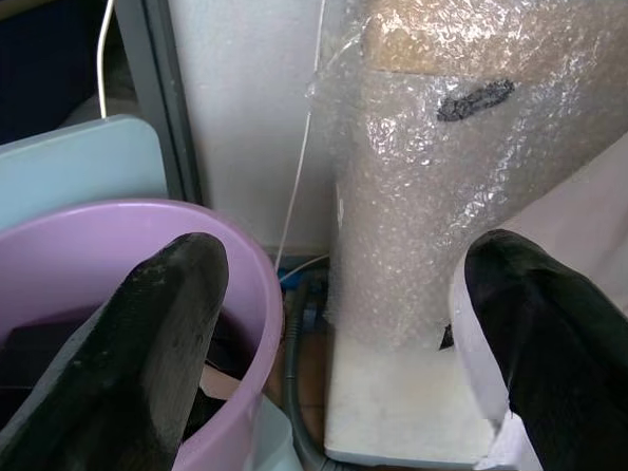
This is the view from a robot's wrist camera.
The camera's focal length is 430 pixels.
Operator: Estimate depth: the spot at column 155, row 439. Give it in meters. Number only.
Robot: 0.065
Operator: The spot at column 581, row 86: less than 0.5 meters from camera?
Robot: Yes.
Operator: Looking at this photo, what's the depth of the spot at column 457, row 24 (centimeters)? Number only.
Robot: 29.4
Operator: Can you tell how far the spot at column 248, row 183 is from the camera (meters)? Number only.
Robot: 1.022
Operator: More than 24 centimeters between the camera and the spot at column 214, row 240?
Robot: No.
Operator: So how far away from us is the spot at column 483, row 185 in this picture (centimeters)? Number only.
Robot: 34.6
